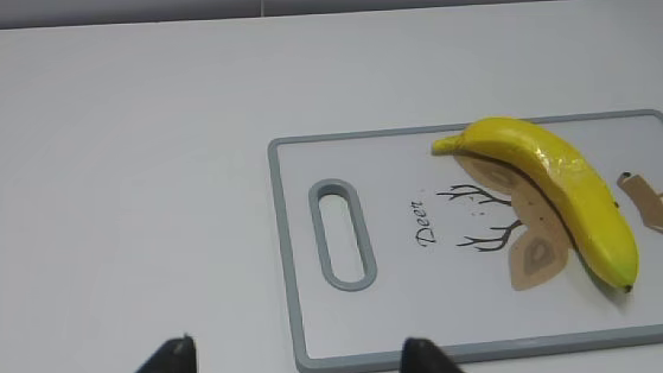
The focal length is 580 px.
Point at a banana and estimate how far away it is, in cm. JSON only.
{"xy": [516, 143], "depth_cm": 46.6}
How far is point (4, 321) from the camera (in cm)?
40.6
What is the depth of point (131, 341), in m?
0.393
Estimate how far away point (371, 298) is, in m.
0.406
